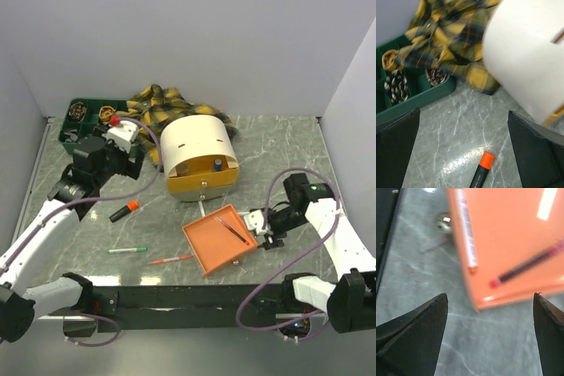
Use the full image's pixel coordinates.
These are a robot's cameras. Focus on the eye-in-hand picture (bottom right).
Query: find the forward offset of the orange tray at pixel column 508, row 215 from the fingertips along the gripper's axis
Roughly is fine.
Result: About 5 inches
Query: Tool tip moves 2 inches along its heading. Still short of the dark pen at pixel column 543, row 258 afterwards? Yes or no?
Result: Yes
